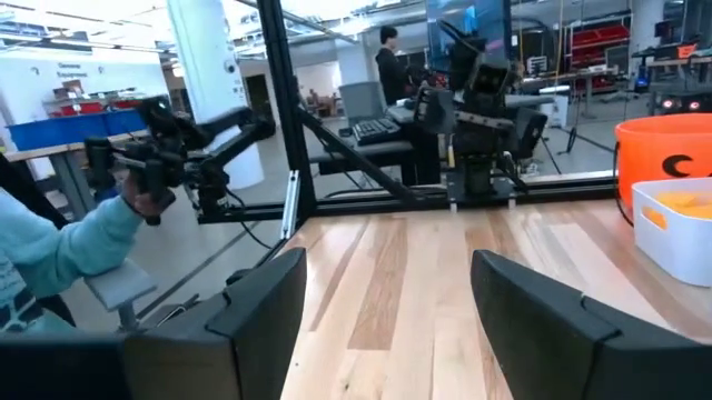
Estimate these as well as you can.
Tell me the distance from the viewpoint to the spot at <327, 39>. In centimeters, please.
453 centimeters
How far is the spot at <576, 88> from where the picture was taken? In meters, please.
4.29 meters
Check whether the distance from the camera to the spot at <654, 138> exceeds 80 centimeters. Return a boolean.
false
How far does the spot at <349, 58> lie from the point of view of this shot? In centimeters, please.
457 centimeters
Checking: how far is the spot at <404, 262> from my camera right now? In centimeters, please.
54 centimeters
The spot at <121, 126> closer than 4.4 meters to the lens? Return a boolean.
true
